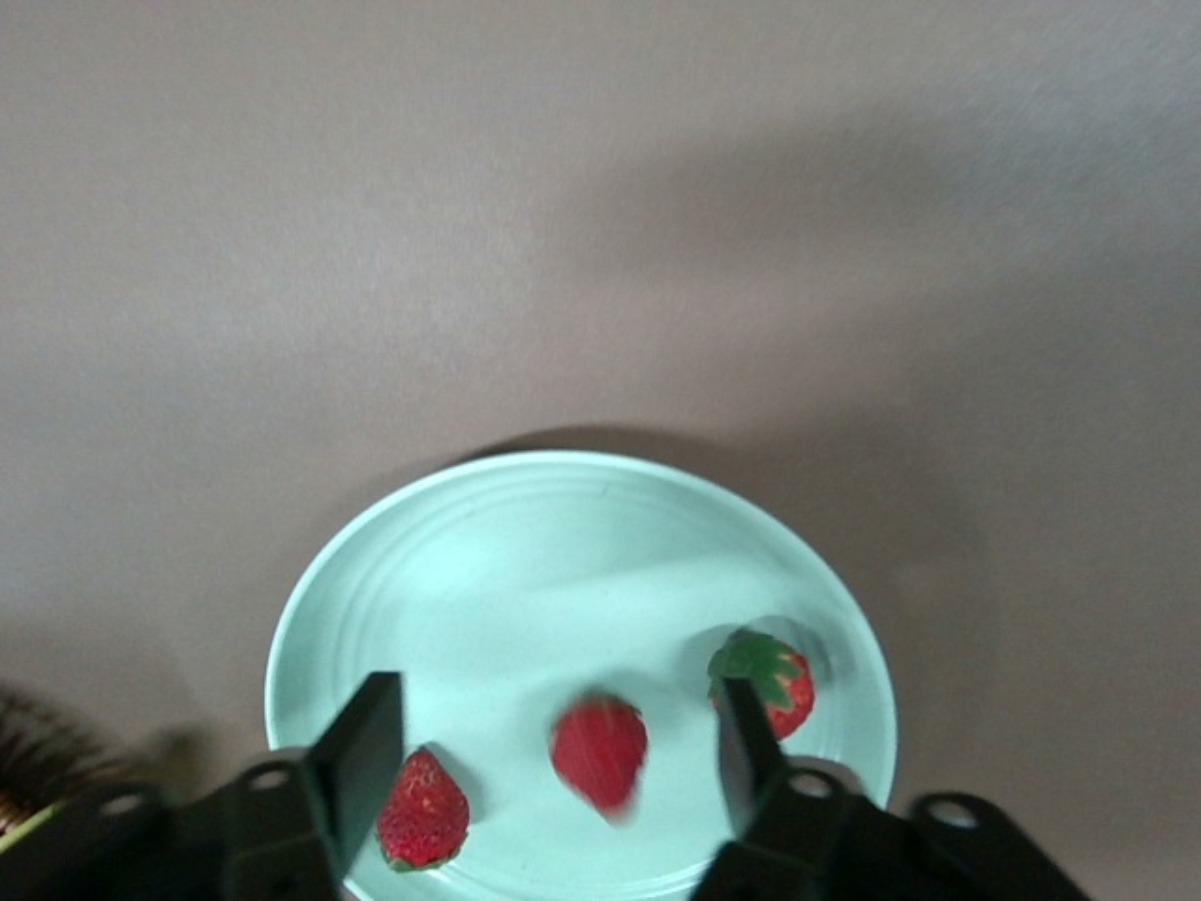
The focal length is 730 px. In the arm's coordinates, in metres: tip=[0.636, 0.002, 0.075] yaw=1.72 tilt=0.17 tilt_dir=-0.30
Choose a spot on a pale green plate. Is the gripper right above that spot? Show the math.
Pale green plate: pixel (563, 545)
Where the gripper would land: (590, 598)
Offset right in the image ~ -0.008 m
Offset up in the image ~ 0.019 m
Image right, in the arm's axes = (cos(yaw), sin(yaw)) = (cos(1.72), sin(1.72)) = (-0.149, 0.989)
Image up, in the arm's axes = (-sin(yaw), cos(yaw)) = (-0.989, -0.149)
Move = offset right * image right + offset up * image up = -0.008 * (-0.149, 0.989) + 0.019 * (-0.989, -0.149) = (-0.018, -0.011) m
Goal = tip + move = (0.636, 0.002) + (-0.018, -0.011) = (0.618, -0.009) m
Distance to move = sqrt((-0.018)**2 + (-0.011)**2) = 0.021 m
Lined up (within 0.02 m)? 0.021 >= 0.02, so no
